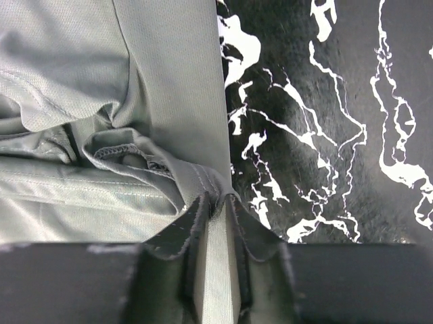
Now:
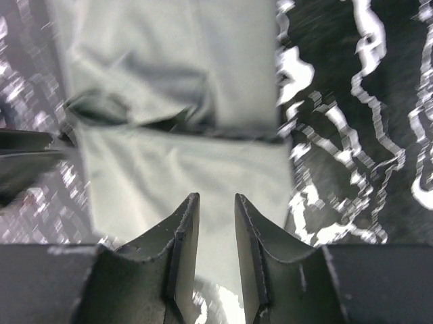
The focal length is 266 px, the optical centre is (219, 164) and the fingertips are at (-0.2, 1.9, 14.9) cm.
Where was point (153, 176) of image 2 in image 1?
[71, 208]
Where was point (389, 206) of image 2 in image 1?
[356, 189]
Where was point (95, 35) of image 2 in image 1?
out of view
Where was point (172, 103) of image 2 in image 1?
[83, 101]
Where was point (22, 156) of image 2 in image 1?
out of view
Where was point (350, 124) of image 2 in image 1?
[307, 104]
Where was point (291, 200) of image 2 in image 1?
[254, 199]
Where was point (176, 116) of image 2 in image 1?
[91, 118]
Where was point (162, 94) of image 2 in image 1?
[65, 88]
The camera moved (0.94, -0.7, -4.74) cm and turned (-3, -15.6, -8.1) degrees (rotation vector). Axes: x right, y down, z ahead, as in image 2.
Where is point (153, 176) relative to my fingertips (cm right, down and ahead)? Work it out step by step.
Same point in image 1: (71, 208)
Lens distortion: small
Without the rotation = (71, 208) rotated by (3, 15.6, 8.1) degrees = (152, 176)
Parallax in x = 152 - 153 = -1 px, too small to triangulate
Depth ~ 27.8 cm
Right of the camera = (x - centre x) * depth / focal length = (153 - 219) * 27.8 / 266 = -6.9 cm
Down from the camera = (y - centre y) * depth / focal length = (176 - 164) * 27.8 / 266 = 1.3 cm
From the fingertips = (right, down, depth) - fingertips = (-6.9, 1.3, 27.8) - (-0.2, 1.9, 14.9) = (-6.7, -0.6, 12.9) cm
Is that point where the fingertips would close? no
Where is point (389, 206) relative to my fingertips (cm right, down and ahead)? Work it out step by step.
Same point in image 1: (356, 189)
Lens distortion: small
Without the rotation = (356, 189) rotated by (3, 15.6, 8.1) degrees = (459, 207)
Parallax in x = 459 - 389 = 70 px
Pixels from centre = 459 - 219 = 240 px
Depth = (focal length * move right - pixels from centre * move ahead) / parallax = (266 * 0.94 - 240 * (-4.74)) / 70 = (250.04 - (-1137.6)) / 70 = 1387.64 / 70 = 19.8 cm
Right of the camera ~ 12.8 cm
Down from the camera ~ 3.2 cm
From the fingertips = (right, down, depth) - fingertips = (12.8, 3.2, 19.8) - (-0.2, 1.9, 14.9) = (13.0, 1.3, 4.9) cm
Is that point where the fingertips would close? no
